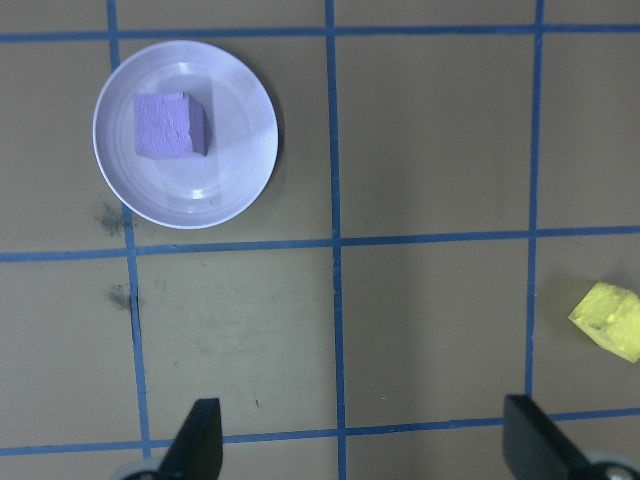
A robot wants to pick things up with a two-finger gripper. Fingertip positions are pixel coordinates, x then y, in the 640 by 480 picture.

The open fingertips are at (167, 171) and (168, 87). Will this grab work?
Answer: Yes

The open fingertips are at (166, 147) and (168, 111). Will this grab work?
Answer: No

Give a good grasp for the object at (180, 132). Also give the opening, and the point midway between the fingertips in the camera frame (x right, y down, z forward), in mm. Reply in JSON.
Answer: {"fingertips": [[130, 139], [214, 125]], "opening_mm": 90, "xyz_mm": [-163, -111, 491]}

